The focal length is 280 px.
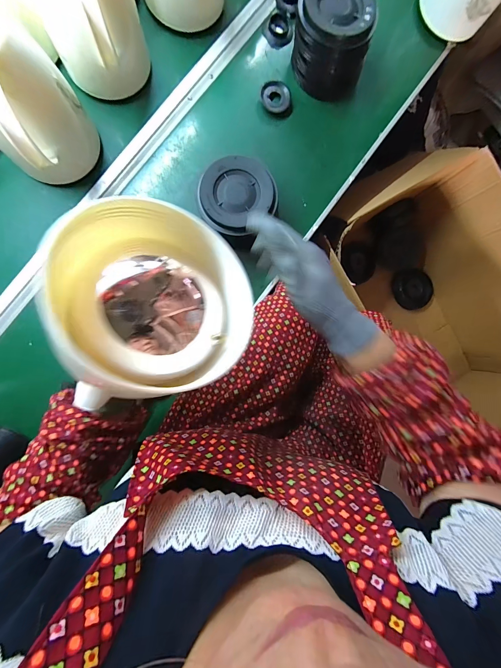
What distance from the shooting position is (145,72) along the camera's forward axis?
0.511m

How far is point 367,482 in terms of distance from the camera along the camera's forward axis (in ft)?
0.947

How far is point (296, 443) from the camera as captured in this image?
0.455m

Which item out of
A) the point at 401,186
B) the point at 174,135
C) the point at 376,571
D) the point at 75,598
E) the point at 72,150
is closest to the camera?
the point at 75,598

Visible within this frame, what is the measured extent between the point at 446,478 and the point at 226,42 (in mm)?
797

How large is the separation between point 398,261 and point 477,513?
895 mm

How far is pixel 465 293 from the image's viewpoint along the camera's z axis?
95.8 cm

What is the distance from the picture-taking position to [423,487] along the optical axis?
29.3cm

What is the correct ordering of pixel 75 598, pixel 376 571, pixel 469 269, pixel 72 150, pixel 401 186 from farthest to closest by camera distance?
pixel 469 269 > pixel 401 186 > pixel 72 150 > pixel 376 571 > pixel 75 598

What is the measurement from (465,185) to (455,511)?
0.838 m

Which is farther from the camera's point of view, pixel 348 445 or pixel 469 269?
pixel 469 269

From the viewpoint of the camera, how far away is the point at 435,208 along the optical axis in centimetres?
86.7

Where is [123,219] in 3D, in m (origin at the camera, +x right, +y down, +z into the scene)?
(-0.096, -0.087, 0.209)

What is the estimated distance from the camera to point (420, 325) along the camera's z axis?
1.018 meters

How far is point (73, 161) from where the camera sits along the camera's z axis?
1.527ft

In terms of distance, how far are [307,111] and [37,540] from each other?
773 mm

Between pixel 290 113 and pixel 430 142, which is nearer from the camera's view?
pixel 290 113

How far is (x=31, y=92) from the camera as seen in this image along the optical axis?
359 mm

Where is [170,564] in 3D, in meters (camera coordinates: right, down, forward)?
(-0.056, 0.162, 0.193)

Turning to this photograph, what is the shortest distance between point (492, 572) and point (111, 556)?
268 millimetres

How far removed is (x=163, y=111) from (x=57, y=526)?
664mm

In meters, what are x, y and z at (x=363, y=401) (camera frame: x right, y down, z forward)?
(0.130, 0.077, 0.315)

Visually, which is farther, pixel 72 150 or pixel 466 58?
pixel 466 58
